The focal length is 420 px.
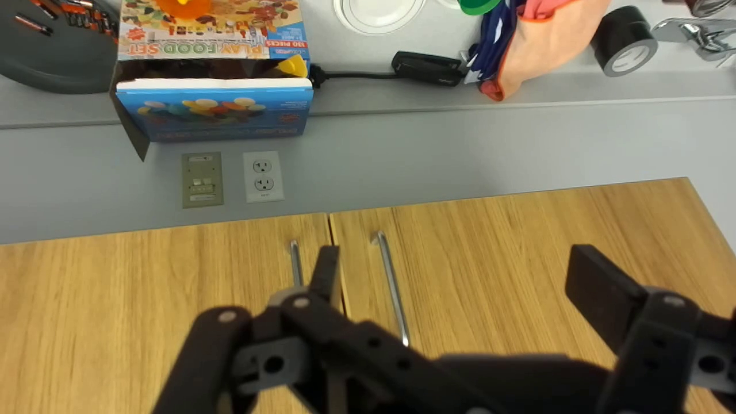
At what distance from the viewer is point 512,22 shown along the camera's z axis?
834 mm

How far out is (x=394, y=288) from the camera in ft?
1.146

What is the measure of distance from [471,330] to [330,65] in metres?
0.699

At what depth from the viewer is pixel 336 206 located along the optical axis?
2.692 ft

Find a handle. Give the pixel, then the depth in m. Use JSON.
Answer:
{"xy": [295, 261], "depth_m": 0.352}

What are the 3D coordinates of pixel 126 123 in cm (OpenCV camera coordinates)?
(-38.3, -13.2, 66.5)

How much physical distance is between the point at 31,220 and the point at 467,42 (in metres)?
0.897

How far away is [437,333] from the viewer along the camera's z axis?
372mm

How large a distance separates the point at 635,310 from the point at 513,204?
341 millimetres

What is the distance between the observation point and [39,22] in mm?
687

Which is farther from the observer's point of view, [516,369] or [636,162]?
[636,162]

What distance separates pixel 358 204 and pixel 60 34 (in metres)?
0.586

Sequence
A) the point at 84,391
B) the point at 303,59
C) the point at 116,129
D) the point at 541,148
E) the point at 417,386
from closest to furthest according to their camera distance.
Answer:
the point at 417,386 < the point at 84,391 < the point at 303,59 < the point at 116,129 < the point at 541,148

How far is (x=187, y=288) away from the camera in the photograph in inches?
13.61

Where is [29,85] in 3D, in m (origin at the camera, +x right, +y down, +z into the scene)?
(-0.618, -0.223, 0.768)

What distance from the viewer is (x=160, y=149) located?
802mm

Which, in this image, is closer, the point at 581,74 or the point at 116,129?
the point at 116,129

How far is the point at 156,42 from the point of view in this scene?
0.640m
